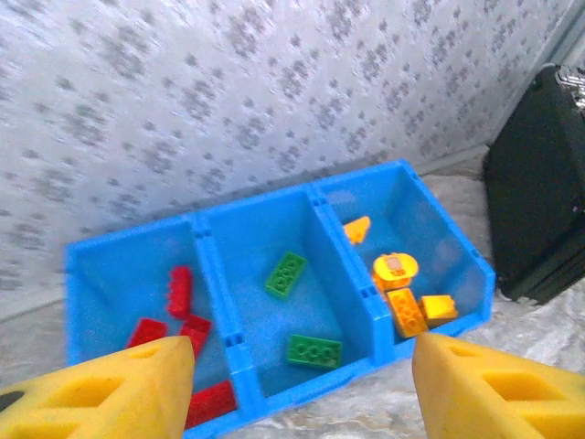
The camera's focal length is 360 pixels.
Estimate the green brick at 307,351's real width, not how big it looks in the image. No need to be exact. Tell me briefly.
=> Width-wise, the green brick at 307,351 comes in at 34 mm.
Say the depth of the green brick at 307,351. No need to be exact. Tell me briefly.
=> The camera sees the green brick at 307,351 at a depth of 442 mm.
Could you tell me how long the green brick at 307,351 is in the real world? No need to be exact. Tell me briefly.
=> The true length of the green brick at 307,351, not its pixel size, is 65 mm.
